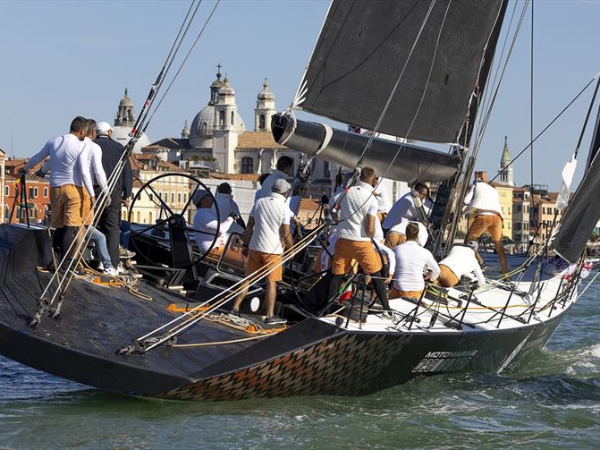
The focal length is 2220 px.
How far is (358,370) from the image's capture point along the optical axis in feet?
48.4

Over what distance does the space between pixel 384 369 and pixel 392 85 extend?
4421mm

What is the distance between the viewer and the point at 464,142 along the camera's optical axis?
67.7 ft

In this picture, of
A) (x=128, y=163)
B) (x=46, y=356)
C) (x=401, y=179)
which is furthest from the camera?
(x=401, y=179)

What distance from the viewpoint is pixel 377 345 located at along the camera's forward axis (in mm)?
14554

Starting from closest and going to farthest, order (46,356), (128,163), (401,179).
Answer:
(46,356), (128,163), (401,179)

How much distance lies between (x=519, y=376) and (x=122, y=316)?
18.9 ft

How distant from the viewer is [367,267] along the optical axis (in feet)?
50.4

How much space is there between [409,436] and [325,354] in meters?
0.79

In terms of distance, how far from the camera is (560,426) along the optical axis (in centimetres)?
1458

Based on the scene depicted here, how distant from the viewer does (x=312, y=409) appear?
1432 centimetres

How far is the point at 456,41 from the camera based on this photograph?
1993cm

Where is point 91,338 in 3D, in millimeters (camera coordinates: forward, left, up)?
(13856, 1302, -710)

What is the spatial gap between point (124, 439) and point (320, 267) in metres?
4.45

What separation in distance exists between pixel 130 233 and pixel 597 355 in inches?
297

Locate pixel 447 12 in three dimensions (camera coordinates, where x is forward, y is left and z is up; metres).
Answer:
(19.61, -1.30, 1.88)

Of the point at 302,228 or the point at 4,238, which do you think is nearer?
the point at 4,238

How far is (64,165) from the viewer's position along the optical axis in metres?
15.2

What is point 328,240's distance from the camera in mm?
17308

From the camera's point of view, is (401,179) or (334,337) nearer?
(334,337)

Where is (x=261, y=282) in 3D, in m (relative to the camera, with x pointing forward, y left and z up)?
(16.50, 0.29, -0.43)

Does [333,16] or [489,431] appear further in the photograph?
[333,16]

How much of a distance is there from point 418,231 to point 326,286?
4.58 ft
